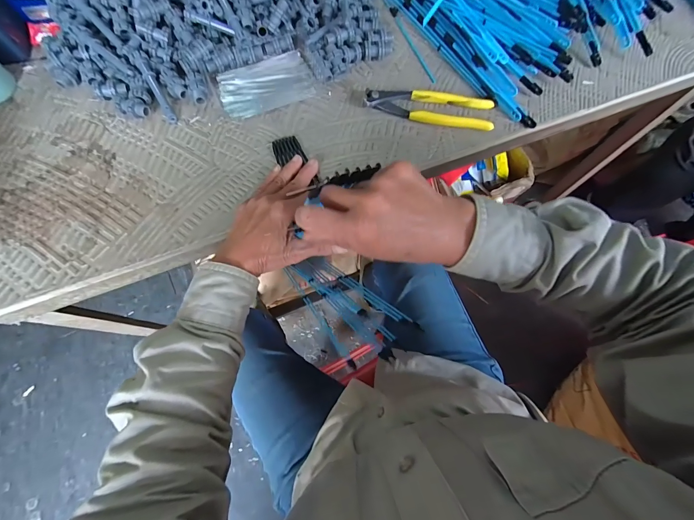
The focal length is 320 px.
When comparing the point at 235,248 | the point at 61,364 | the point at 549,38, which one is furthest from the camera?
the point at 61,364

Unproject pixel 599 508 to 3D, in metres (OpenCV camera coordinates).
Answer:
(0.127, 0.125, 0.158)

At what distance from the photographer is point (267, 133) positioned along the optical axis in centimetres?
40.3

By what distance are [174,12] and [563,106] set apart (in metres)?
0.52

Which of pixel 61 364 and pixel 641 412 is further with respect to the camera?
pixel 61 364

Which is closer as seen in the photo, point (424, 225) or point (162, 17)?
point (424, 225)

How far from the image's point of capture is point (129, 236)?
1.154 feet

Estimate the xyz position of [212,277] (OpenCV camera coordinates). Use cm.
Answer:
(-12.7, 1.6, 29.7)

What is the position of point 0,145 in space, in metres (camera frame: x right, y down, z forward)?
(-0.425, -0.140, 0.384)

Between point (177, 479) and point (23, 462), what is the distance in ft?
3.90

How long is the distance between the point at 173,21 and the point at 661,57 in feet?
2.18

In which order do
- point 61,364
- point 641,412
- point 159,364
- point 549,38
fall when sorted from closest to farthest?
1. point 641,412
2. point 159,364
3. point 549,38
4. point 61,364

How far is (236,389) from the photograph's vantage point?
1.597 ft

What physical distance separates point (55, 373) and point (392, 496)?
4.072 ft

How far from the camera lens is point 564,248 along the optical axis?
0.24 meters

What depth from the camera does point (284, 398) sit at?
0.47 m

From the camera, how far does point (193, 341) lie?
0.27 meters

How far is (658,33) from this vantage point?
0.46 metres

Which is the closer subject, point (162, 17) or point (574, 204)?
point (574, 204)

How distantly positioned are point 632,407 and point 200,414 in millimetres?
305

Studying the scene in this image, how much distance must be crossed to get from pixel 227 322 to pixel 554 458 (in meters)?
0.26

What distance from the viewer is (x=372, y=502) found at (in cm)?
20.2

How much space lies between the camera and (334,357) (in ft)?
3.42
